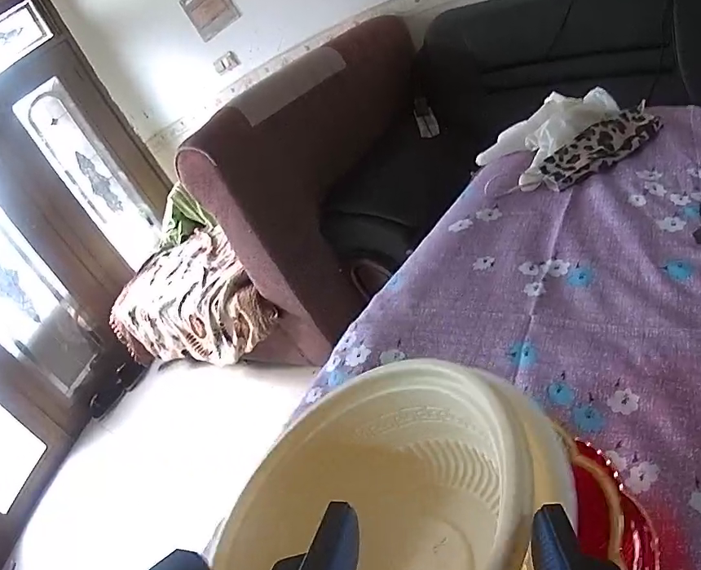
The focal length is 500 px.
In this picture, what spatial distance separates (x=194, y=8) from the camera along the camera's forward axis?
2195 millimetres

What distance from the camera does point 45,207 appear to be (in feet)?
8.424

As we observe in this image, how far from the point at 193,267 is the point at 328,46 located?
3.631 feet

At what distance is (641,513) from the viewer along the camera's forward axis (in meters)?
0.174

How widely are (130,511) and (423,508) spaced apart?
2011 millimetres

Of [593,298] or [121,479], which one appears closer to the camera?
[593,298]

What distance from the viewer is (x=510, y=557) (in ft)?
0.351

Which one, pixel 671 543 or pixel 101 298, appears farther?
pixel 101 298

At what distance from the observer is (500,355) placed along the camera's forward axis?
1.166 feet

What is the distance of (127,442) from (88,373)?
32.71 inches

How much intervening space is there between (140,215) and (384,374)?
3268 millimetres

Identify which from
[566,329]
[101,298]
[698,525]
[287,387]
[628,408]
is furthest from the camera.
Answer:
[101,298]

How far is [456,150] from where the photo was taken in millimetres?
1508

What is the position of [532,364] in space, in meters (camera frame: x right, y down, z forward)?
(0.127, 0.054, 0.332)

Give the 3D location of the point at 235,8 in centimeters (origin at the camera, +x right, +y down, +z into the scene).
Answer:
(-59.3, -133.0, 209.4)

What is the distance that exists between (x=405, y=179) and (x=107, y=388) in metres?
2.218

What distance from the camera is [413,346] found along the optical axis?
0.405 meters

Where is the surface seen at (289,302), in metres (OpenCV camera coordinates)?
(-0.186, 0.051, 1.532)

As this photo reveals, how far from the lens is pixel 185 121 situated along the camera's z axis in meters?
2.835

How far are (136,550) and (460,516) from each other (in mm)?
1863

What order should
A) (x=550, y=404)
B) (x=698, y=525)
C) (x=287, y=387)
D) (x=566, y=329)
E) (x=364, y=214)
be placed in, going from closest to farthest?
(x=698, y=525)
(x=550, y=404)
(x=566, y=329)
(x=364, y=214)
(x=287, y=387)

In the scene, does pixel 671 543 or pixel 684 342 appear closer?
pixel 671 543

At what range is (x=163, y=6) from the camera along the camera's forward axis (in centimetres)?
226.1
